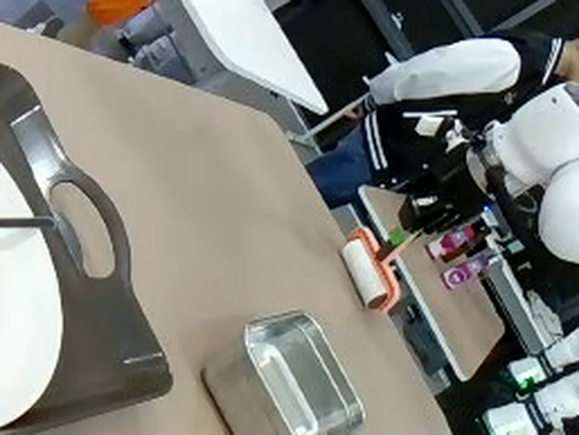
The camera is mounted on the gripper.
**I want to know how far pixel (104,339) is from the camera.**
56.4 centimetres

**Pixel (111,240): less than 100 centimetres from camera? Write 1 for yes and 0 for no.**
1

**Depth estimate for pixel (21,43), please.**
71.0 centimetres

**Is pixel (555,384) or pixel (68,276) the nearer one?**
pixel (68,276)

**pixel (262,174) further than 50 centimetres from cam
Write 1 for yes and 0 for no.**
1

